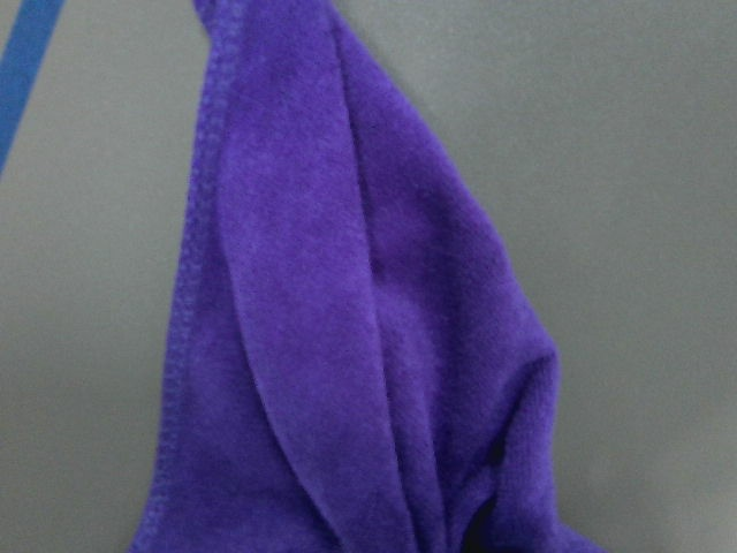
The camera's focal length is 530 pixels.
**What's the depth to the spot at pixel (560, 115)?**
About 0.137 m.

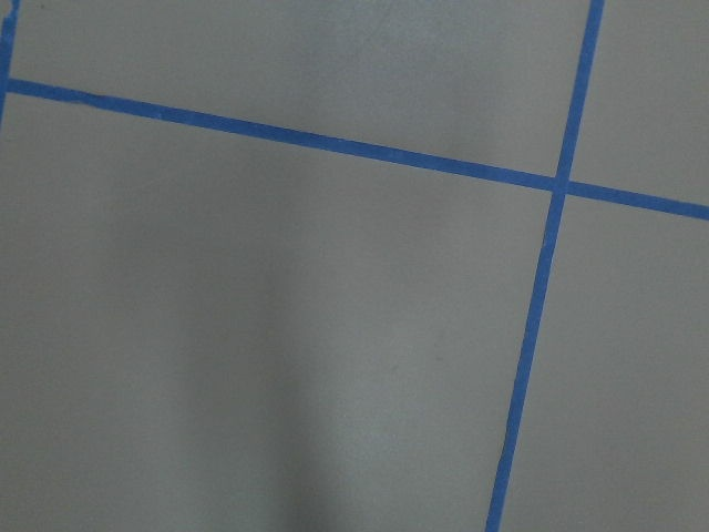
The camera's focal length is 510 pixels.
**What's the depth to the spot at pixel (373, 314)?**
About 0.368 m.

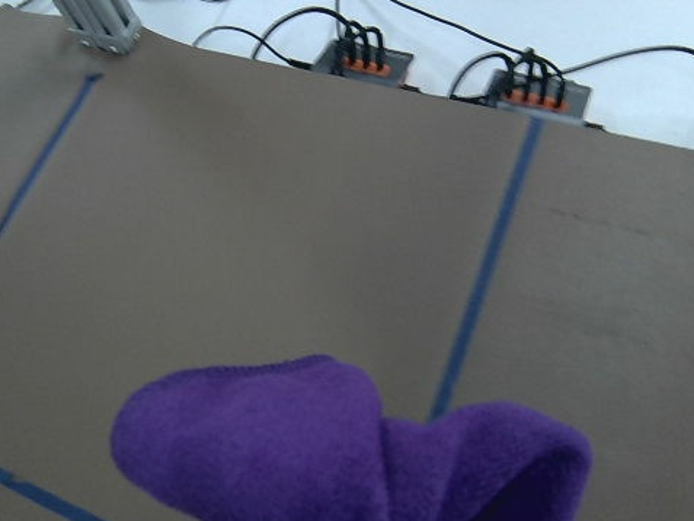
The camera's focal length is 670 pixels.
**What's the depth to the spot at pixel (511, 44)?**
About 0.696 m.

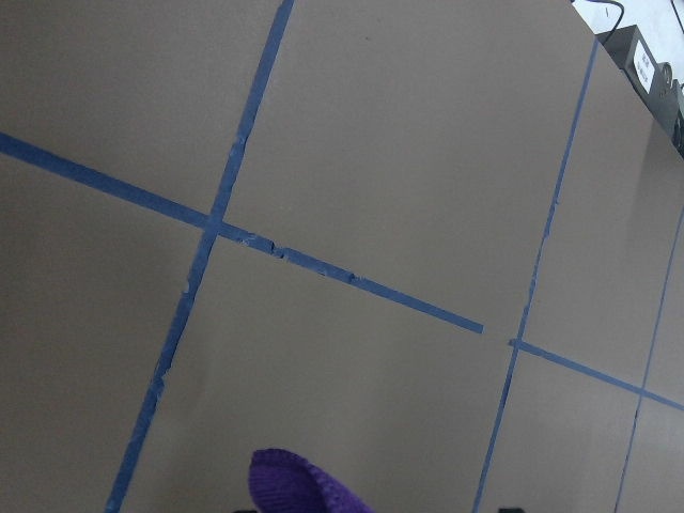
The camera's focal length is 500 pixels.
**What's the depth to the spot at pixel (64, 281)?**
About 0.279 m.

